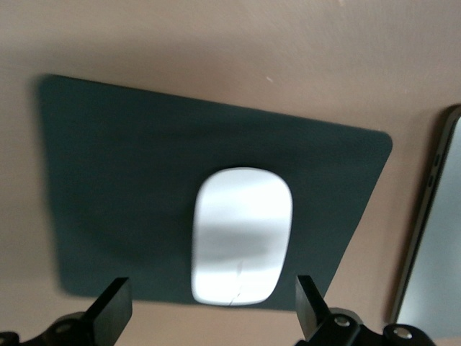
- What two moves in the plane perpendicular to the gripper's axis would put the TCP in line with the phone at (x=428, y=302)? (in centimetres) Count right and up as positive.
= [+17.2, -4.8]
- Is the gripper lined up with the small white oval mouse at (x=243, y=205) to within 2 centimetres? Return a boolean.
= false
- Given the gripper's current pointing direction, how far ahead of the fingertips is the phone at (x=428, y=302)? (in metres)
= 0.061
